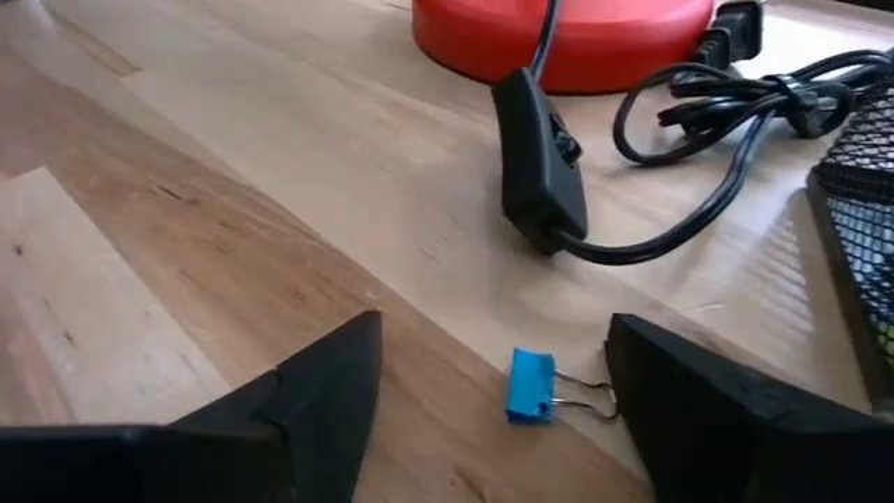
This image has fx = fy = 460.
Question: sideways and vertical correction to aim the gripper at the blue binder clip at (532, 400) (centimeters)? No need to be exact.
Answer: It needs 1 centimeter to the right and 1 centimeter down.

